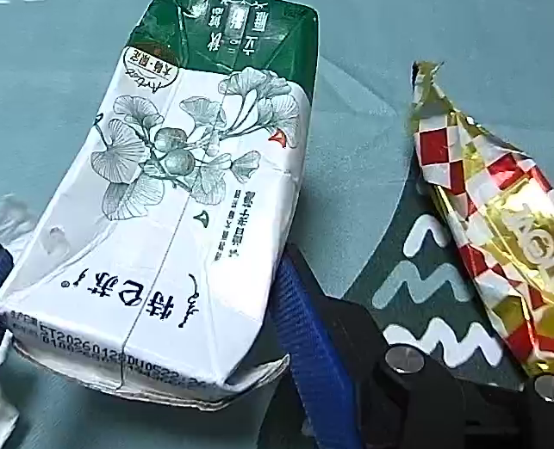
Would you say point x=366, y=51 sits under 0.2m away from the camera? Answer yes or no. no
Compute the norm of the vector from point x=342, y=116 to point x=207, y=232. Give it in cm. That's roughly 13.0cm.
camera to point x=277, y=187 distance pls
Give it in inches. Approximately 4.6in.
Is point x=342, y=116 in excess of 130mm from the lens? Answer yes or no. yes
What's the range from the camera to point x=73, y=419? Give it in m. 0.144m, roughly.
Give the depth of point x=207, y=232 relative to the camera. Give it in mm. About 111mm from the camera.
